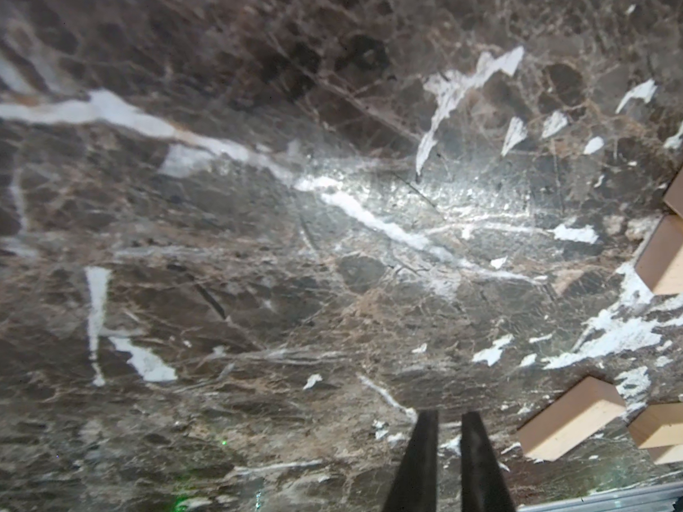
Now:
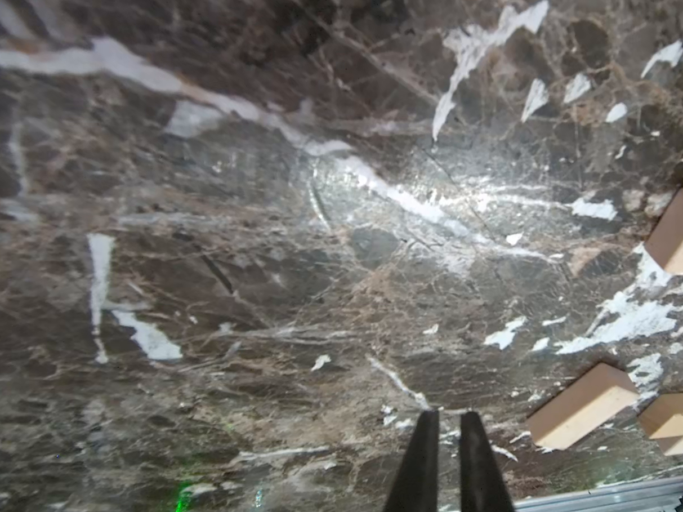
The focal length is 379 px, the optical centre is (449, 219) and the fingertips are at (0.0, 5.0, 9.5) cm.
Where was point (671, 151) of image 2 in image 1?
[648, 179]
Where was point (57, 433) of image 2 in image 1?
[55, 452]
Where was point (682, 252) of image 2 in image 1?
[669, 276]
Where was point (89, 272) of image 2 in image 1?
[86, 302]
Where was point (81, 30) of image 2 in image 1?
[79, 84]
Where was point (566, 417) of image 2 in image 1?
[555, 429]
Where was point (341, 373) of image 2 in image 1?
[332, 390]
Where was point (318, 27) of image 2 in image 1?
[304, 76]
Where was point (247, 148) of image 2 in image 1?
[238, 186]
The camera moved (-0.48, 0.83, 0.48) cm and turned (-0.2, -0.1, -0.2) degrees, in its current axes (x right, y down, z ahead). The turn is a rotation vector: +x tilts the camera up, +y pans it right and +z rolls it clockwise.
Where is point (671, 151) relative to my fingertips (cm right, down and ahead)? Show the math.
Same point in image 1: (648, 179)
Lens distortion: small
Without the rotation = (648, 179) rotated by (0.2, 0.1, 0.2) degrees = (649, 178)
Disparity in y = 178 - 151 = 27 px
Pixels from centre = 178 - 219 = -41 px
Depth = (focal length * move down - pixels from centre * move ahead) / disparity = (379 * 0.83 - (-41) * 0.48) / 27 = (314.57 - (-19.68)) / 27 = 334.25 / 27 = 12.4 cm
Right of the camera = (x - centre x) * depth / focal length = (671 - 449) * 12.4 / 379 = 7.3 cm
Down from the camera = (y - centre y) * depth / focal length = (151 - 219) * 12.4 / 379 = -2.2 cm
Offset = (right, down, depth) - fingertips = (7.3, -2.2, 12.4) - (0.0, 5.0, 9.5) = (7.3, -7.2, 2.9) cm
Between the fingers? no
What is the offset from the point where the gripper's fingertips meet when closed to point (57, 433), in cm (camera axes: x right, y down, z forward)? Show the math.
Same point in image 1: (55, 452)
Lens distortion: small
Without the rotation = (55, 452) rotated by (0.2, 0.1, 0.2) degrees = (56, 448)
Disparity in y = 448 - 433 = 15 px
Pixels from centre = 448 - 219 = 229 px
Depth = (focal length * move down - pixels from centre * move ahead) / disparity = (379 * 0.83 - 229 * 0.48) / 15 = (314.57 - 109.92) / 15 = 204.65 / 15 = 13.6 cm
Right of the camera ~ -14.1 cm
Down from the camera ~ 7.2 cm
Offset = (right, down, depth) - fingertips = (-14.1, 7.2, 13.6) - (0.0, 5.0, 9.5) = (-14.1, 2.2, 4.1) cm
Between the fingers? no
